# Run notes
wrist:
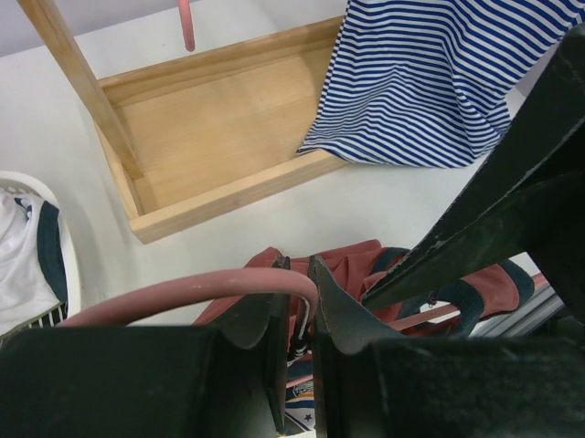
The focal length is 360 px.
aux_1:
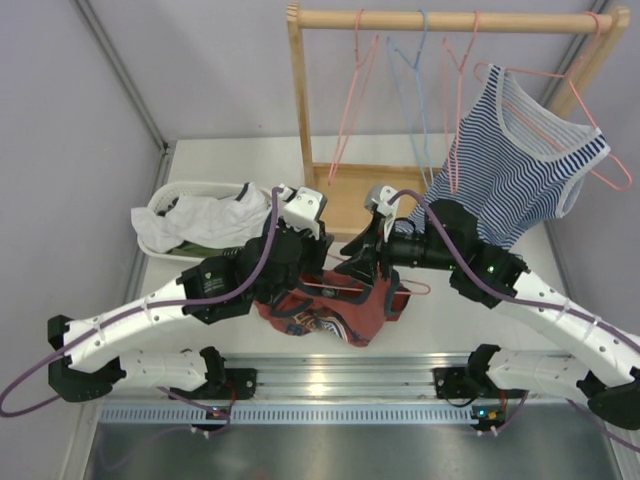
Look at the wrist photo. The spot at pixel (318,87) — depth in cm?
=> Roughly 58.6 centimetres.
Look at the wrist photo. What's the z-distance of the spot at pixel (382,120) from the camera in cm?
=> I'd estimate 50.6 centimetres.
